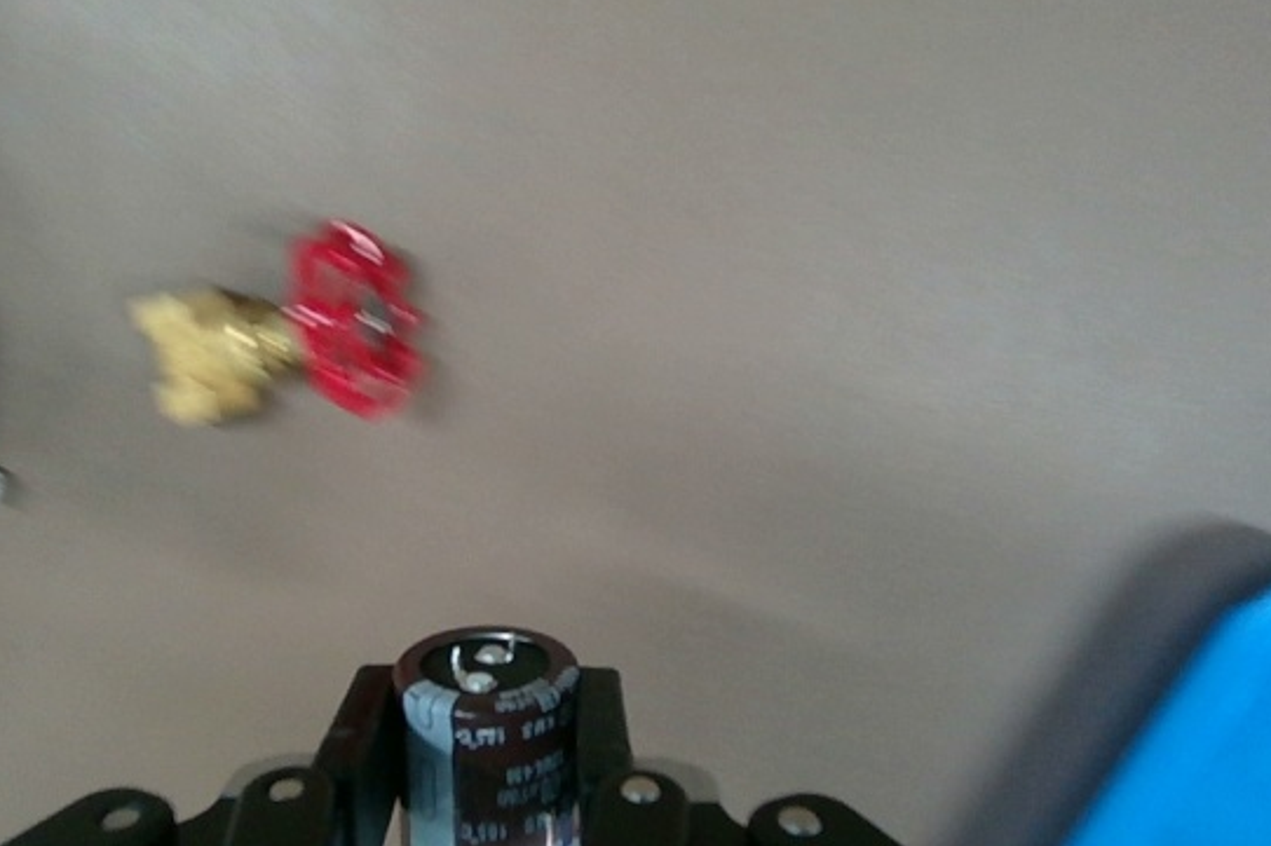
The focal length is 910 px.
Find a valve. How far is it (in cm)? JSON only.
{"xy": [343, 326], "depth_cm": 22.8}
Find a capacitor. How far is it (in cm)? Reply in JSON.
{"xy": [484, 692], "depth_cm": 14.3}
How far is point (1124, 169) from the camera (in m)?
0.266
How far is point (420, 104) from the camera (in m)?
0.258
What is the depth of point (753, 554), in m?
0.286
